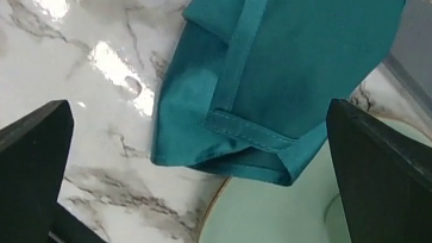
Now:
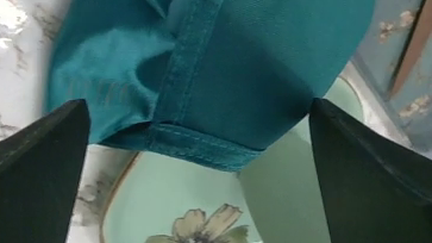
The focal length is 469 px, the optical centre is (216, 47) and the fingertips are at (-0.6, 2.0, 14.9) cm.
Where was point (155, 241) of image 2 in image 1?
out of view
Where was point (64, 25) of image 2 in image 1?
[170, 67]
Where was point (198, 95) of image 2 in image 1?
[242, 93]
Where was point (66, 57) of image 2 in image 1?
[170, 92]
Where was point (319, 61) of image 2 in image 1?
[341, 71]
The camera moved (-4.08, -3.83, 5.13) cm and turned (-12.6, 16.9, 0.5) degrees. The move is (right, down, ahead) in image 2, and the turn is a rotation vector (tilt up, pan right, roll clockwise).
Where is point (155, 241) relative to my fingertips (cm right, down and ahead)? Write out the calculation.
Same point in image 1: out of view, so can't triangulate
Estimated depth ≈ 32.0 cm
Right of the camera = (x − centre x) × depth / focal length = (155 − 216) × 32.0 / 469 = -4.2 cm
Down from the camera = (y − centre y) × depth / focal length = (241 − 47) × 32.0 / 469 = 13.2 cm
From the fingertips = (right, down, depth) − fingertips = (-4.2, 13.2, 32.0) − (-0.6, 2.0, 14.9) = (-3.6, 11.2, 17.1) cm
Between the fingers? no
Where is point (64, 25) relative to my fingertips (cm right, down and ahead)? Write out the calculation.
Same point in image 1: (170, 67)
Lens distortion: small
Corrected for the turn = (170, 67) rotated by (12.6, -16.9, -0.5) degrees = (19, -39)
Parallax in y = -39 − 25 = -64 px
Pixels from centre = -39 − 47 = -86 px
Depth = (focal length × move down − pixels from centre × move ahead) / parallax = (469 × (-3.83) − (-86) × 5.13) / (-64) = (-1796.27 − (-441.18)) / (-64) = -1355.09 / (-64) = 21.2 cm
Right of the camera = (x − centre x) × depth / focal length = (64 − 216) × 21.2 / 469 = -6.9 cm
Down from the camera = (y − centre y) × depth / focal length = (25 − 47) × 21.2 / 469 = -1.0 cm
From the fingertips = (right, down, depth) − fingertips = (-6.9, -1.0, 21.2) − (-0.6, 2.0, 14.9) = (-6.3, -3.0, 6.3) cm
Between the fingers? no
